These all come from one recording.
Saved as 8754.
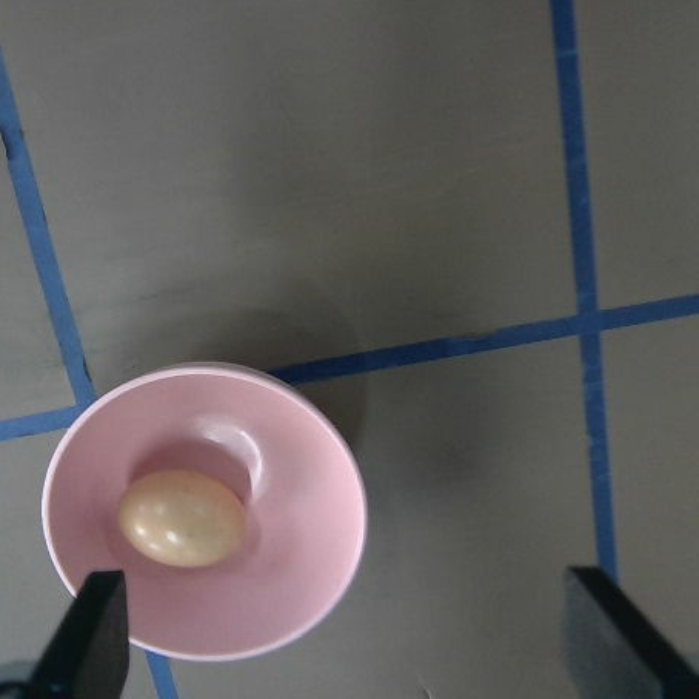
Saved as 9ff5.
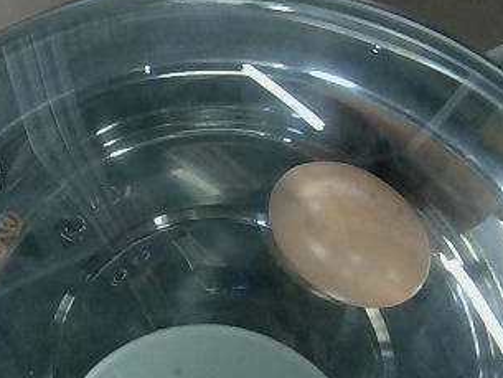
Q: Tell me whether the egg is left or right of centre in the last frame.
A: right
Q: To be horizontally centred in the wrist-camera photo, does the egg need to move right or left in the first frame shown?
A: right
